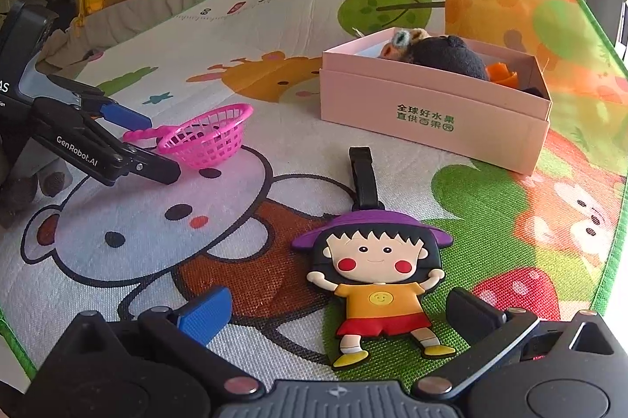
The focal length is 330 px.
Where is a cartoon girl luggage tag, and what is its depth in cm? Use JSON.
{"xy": [378, 259], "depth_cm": 16.8}
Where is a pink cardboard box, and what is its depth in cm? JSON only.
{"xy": [490, 122], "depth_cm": 23.1}
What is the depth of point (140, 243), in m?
0.182
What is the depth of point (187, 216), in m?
0.203
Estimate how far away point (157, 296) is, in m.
0.153
